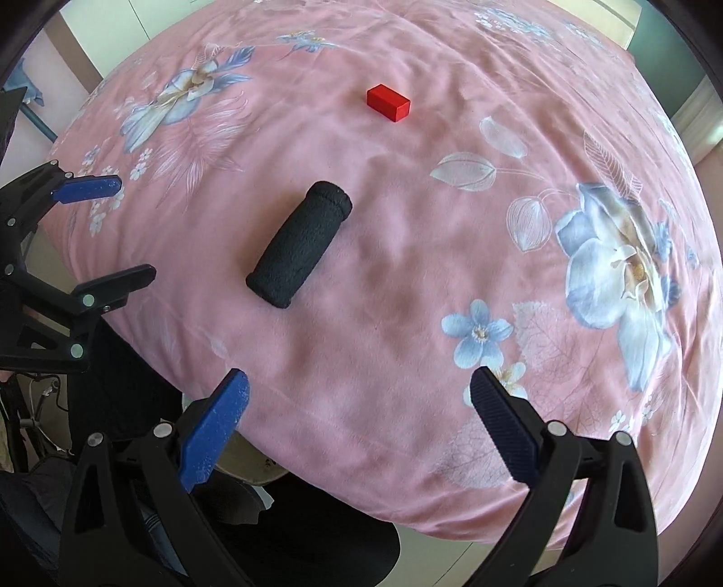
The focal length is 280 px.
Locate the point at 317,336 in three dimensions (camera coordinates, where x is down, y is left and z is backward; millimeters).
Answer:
(25, 25, -170)

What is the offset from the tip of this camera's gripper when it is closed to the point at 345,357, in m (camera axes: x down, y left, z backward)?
(0.001, 0.009, -0.036)

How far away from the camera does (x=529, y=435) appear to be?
0.063m

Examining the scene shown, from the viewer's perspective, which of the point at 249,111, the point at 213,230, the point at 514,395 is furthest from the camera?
the point at 249,111

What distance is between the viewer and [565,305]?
16.5 centimetres

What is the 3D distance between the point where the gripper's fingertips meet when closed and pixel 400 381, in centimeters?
4.1

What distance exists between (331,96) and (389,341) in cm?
25.0

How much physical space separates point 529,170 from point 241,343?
0.272 meters

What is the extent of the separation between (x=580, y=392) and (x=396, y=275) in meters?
0.169

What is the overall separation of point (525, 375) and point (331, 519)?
297 millimetres

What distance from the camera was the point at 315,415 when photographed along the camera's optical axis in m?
0.161

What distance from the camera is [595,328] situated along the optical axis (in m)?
0.161

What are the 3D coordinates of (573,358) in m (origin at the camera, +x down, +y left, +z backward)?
(0.047, -0.160, -0.157)

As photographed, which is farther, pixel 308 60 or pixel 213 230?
pixel 308 60

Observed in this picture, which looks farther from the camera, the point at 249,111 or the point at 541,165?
the point at 249,111

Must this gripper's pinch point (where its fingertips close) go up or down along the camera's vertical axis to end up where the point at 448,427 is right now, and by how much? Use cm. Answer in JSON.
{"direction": "down", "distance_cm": 4.5}

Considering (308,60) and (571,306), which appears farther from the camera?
(308,60)

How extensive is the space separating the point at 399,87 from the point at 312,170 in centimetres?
15.1

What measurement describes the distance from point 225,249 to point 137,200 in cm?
14.0

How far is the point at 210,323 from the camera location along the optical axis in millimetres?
172

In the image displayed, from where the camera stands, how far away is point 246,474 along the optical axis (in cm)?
38.1

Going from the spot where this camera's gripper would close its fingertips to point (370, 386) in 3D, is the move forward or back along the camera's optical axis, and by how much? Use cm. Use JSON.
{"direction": "forward", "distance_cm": 3.1}

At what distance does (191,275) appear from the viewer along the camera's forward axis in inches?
7.03

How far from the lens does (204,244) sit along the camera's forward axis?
18.5 centimetres

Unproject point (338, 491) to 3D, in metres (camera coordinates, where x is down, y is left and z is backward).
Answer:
(0.147, 0.015, -0.171)

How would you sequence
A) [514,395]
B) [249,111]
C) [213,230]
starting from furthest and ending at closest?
[249,111], [213,230], [514,395]

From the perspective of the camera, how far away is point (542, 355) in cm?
15.8
